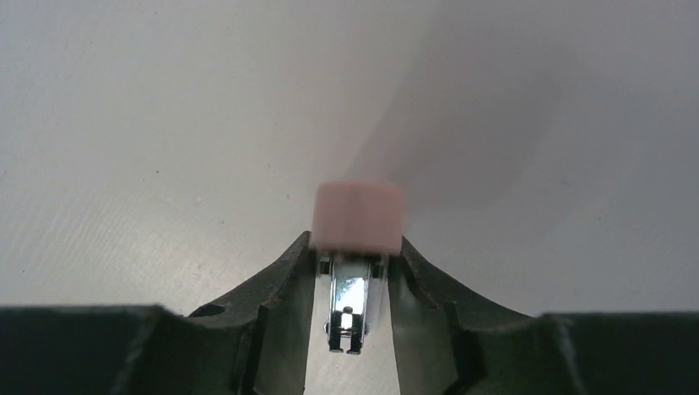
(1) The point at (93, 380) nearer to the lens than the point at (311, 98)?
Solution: yes
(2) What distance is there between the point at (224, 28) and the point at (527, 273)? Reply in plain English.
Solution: I'd say 6.8 in.
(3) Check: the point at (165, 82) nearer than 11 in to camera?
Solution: yes
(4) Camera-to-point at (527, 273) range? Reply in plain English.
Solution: 6.4 in.
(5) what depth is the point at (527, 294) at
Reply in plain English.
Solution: It's about 6.4 in away.
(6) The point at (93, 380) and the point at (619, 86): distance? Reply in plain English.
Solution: About 7.5 in, straight-line.
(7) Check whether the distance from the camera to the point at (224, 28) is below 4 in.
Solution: no
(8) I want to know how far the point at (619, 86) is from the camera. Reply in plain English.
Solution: Somewhere near 5.9 in.
